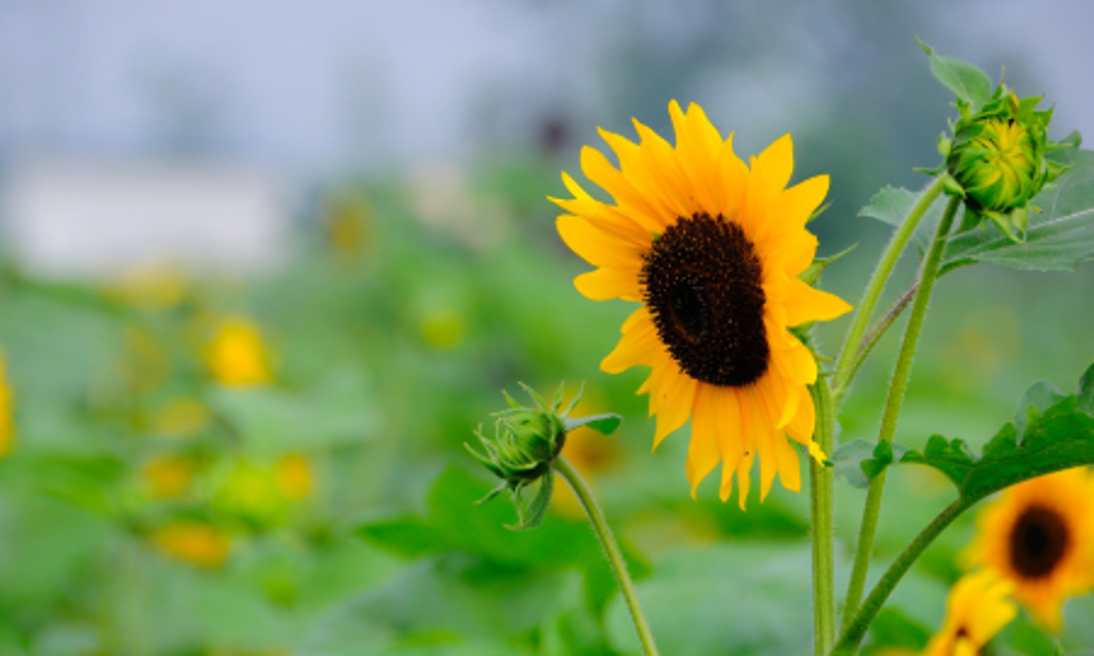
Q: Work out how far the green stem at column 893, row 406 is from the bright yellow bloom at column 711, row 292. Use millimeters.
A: Just about 69 millimeters.
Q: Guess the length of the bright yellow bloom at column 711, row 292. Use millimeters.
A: Best guess, 132 millimeters.
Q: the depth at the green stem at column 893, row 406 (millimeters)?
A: Roughly 476 millimeters.
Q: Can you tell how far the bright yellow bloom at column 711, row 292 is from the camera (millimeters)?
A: About 501 millimeters.
